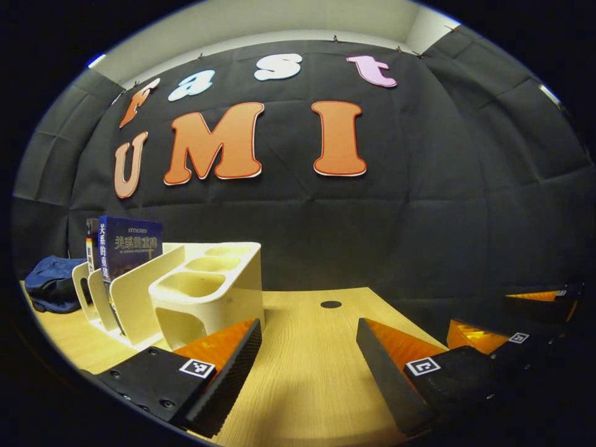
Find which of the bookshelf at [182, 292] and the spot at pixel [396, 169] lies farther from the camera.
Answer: the spot at pixel [396, 169]
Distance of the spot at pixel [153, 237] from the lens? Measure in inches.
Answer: approximately 13.5 in
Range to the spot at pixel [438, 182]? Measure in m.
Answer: approximately 0.519 m
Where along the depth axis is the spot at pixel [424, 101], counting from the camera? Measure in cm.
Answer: approximately 47.5 cm
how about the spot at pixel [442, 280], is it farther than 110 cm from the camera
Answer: nope
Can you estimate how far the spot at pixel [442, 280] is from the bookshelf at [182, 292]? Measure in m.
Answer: approximately 0.759 m
